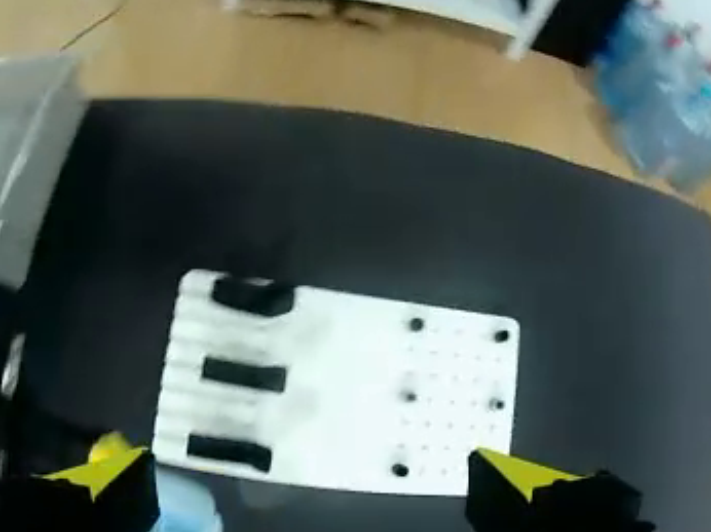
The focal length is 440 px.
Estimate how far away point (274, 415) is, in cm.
33.3
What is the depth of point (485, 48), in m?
1.43
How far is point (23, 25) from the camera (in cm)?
134.4
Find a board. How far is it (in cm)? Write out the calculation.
Position in the image: (377, 403)
Endpoints: (323, 488), (353, 295)
Apparent span = √((353 − 323)² + (488 − 295)²) = 195 px
Physical span ≈ 15.9 cm
Distance = focal length × physical span ÷ apparent span = 440 × 15.9 ÷ 195 = 35.9 cm
